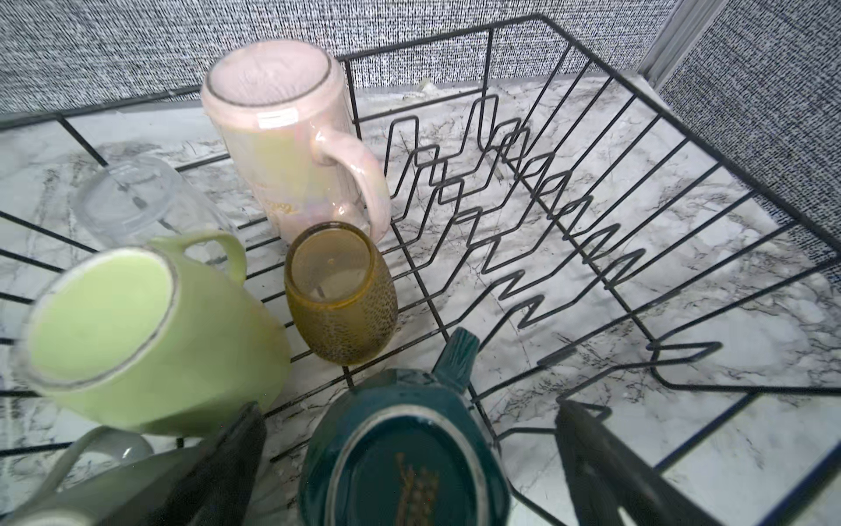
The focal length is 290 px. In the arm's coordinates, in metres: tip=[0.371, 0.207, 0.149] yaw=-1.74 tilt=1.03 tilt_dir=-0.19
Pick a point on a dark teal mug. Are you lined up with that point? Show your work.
Dark teal mug: at (401, 464)
Going straight down, the gripper lands at: (405, 420)
Gap right in the image ≈ -0.001 m
Gap up in the image ≈ -0.011 m
Image right, in the arm's axes = (cos(yaw), sin(yaw)) = (cos(-1.74), sin(-1.74)) = (-0.168, -0.986)
Image up, in the arm's axes = (-sin(yaw), cos(yaw)) = (0.986, -0.168)
Move = gap right × image right + gap up × image up = -0.001 × (-0.168, -0.986) + (-0.011) × (0.986, -0.168) = (-0.011, 0.003) m
New position = tip + move = (0.371, 0.207) + (-0.011, 0.003) = (0.360, 0.210) m
Distance to move = √((-0.011)² + 0.003²) = 0.011 m
Lined up (within 0.02 m)? 0.011 < 0.02, so yes
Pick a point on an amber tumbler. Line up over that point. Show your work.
Amber tumbler: at (340, 287)
Going straight down, the gripper lands at: (405, 420)
Gap right in the image ≈ -0.033 m
Gap up in the image ≈ 0.060 m
Image right, in the arm's axes = (cos(yaw), sin(yaw)) = (cos(-1.74), sin(-1.74)) = (-0.168, -0.986)
Image up, in the arm's axes = (-sin(yaw), cos(yaw)) = (0.986, -0.168)
Move = gap right × image right + gap up × image up = -0.033 × (-0.168, -0.986) + 0.060 × (0.986, -0.168) = (0.065, 0.022) m
New position = tip + move = (0.371, 0.207) + (0.065, 0.022) = (0.436, 0.229) m
Distance to move = √(0.065² + 0.022²) = 0.069 m
Lined up already (within 0.02 m)? 0.069 ≥ 0.02, so no
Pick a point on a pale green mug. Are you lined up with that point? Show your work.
Pale green mug: at (150, 346)
Going straight down, the gripper lands at: (405, 420)
Gap right in the image ≈ -0.096 m
Gap up in the image ≈ 0.024 m
Image right, in the arm's axes = (cos(yaw), sin(yaw)) = (cos(-1.74), sin(-1.74)) = (-0.168, -0.986)
Image up, in the arm's axes = (-sin(yaw), cos(yaw)) = (0.986, -0.168)
Move = gap right × image right + gap up × image up = -0.096 × (-0.168, -0.986) + 0.024 × (0.986, -0.168) = (0.040, 0.091) m
New position = tip + move = (0.371, 0.207) + (0.040, 0.091) = (0.411, 0.298) m
Distance to move = √(0.040² + 0.091²) = 0.099 m
Lined up (within 0.02 m)? 0.099 ≥ 0.02, so no
